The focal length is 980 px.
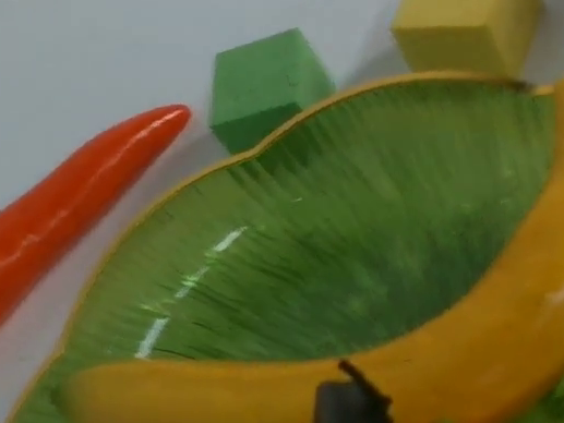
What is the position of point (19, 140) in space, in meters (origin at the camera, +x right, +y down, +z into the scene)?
(-0.118, -0.032, 0.432)

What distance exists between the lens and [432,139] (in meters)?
0.302

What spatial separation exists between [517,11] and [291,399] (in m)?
0.144

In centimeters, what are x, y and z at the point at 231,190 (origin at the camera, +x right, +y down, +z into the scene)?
(-1.6, -0.7, 32.1)

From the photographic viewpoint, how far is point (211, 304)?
1.025ft

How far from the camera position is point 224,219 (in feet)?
1.048

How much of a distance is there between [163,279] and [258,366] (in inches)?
2.61

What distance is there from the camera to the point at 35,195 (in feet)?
1.217

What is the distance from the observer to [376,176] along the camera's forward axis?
1.013 feet

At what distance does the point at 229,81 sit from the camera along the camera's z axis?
0.331 meters

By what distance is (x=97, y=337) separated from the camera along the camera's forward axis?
0.310m

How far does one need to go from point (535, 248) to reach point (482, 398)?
39mm

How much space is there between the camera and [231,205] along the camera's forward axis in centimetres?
32.0

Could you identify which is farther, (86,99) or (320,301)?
(86,99)

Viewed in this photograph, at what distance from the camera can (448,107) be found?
299 mm

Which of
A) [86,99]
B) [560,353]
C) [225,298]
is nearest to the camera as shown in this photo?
[560,353]

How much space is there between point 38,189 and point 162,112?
0.056 metres

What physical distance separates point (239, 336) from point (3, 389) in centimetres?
11.5

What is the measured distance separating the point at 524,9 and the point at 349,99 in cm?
6.3

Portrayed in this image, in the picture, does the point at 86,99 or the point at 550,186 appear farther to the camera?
the point at 86,99

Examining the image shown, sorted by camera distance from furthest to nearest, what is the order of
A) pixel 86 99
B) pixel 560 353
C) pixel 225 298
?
pixel 86 99, pixel 225 298, pixel 560 353

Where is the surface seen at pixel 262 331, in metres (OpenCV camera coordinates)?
(-0.006, 0.037, 0.306)
